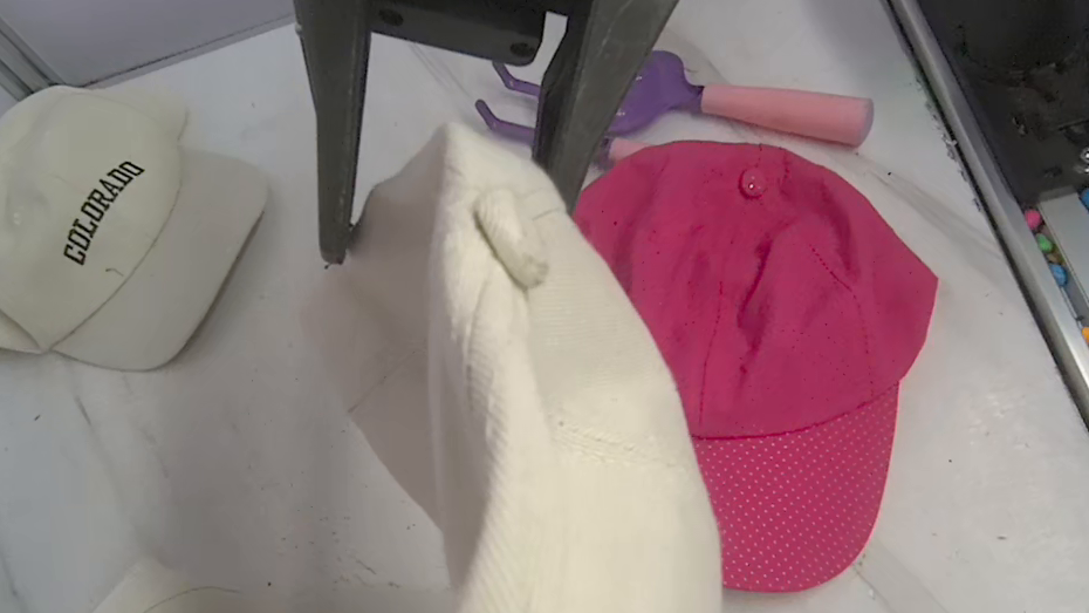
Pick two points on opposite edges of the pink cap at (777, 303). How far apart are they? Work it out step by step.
Physical size ≈ 21.1 cm
Edges: (712, 144), (872, 531)
Apparent size = √((872 - 712)² + (531 - 144)²) = 419 px
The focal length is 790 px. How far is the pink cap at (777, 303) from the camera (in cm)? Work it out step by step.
Distance from the camera = focal length · physical size / apparent size = 790 · 21.1 / 419 = 39.8 cm
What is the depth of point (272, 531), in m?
0.482
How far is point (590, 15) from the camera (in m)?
0.193
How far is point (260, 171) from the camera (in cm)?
61.4
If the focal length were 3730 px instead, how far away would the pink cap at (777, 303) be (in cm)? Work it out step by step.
Distance from the camera = focal length · physical size / apparent size = 3730 · 21.1 / 419 = 187.8 cm
